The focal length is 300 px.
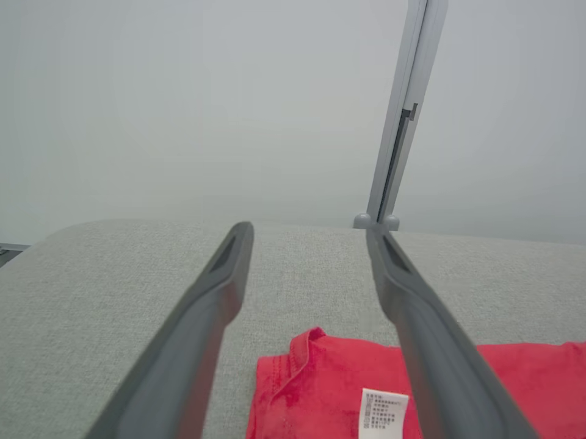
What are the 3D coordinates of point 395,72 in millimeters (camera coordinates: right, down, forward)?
(198, -285, 549)

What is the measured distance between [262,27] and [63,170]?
576 mm

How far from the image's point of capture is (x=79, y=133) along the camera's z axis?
26.74 inches

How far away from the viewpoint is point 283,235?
405 mm

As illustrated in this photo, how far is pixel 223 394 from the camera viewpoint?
21.5cm

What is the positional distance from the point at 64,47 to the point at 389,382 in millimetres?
785

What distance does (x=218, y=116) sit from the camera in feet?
2.063

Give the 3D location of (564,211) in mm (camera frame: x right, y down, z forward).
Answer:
(666, -19, 660)

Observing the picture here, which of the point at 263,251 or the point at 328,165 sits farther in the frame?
the point at 328,165

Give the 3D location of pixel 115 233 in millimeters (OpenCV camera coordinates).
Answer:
(-234, 18, 412)

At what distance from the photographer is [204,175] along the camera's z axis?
704 mm

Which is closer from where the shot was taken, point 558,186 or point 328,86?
point 328,86

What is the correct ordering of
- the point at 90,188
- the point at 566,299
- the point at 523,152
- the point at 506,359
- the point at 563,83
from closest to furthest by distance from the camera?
1. the point at 506,359
2. the point at 566,299
3. the point at 563,83
4. the point at 523,152
5. the point at 90,188

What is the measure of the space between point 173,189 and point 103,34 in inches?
13.08

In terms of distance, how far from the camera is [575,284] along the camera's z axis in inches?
12.68

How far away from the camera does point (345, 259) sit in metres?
0.358

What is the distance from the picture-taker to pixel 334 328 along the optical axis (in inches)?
10.33

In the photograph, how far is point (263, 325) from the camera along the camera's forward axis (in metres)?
0.266

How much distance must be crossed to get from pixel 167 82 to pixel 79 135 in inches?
9.93

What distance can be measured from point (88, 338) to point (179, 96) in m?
0.506

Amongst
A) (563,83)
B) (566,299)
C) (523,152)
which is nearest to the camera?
(566,299)

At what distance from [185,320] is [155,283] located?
274 mm

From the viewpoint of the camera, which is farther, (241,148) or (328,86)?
(241,148)
